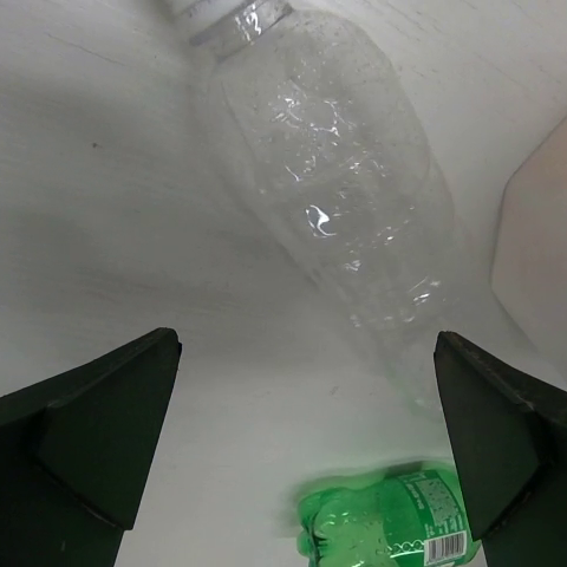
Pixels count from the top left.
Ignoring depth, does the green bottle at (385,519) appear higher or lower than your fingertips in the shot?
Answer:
lower
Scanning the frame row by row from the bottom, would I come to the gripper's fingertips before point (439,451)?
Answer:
no
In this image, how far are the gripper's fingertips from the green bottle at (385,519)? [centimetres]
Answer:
about 19.4 cm
